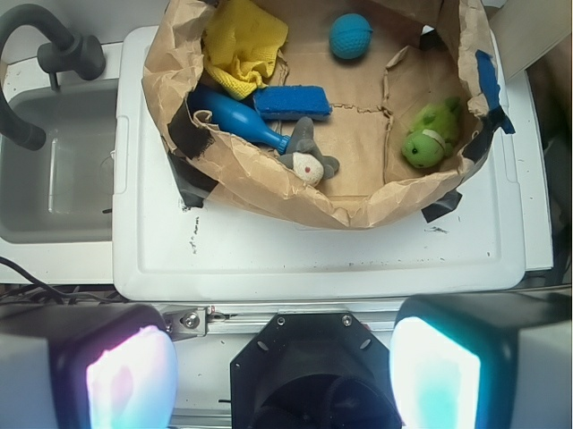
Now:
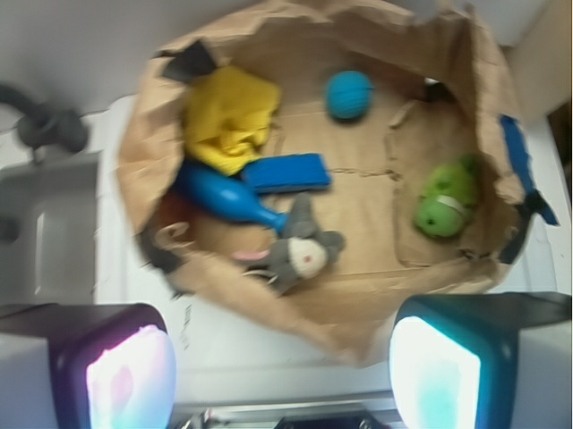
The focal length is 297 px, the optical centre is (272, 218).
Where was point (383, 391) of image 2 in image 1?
[365, 297]
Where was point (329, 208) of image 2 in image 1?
[326, 138]
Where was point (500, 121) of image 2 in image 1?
[476, 55]
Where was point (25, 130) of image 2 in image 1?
[47, 54]
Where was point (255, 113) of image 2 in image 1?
[264, 47]
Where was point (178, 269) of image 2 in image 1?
[204, 152]
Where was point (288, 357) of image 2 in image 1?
[283, 263]
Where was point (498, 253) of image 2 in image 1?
[462, 150]
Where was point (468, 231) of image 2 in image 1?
[446, 163]
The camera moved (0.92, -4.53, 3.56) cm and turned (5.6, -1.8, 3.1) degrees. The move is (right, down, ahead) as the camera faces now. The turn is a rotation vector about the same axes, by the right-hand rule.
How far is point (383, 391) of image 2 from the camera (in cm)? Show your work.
Same point in image 1: (365, 297)
Lens distortion: too large to triangulate
Depth ≈ 23.1 cm
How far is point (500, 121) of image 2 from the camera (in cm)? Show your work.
Same point in image 1: (476, 55)
Lens distortion: too large to triangulate
Depth ≈ 16.0 cm
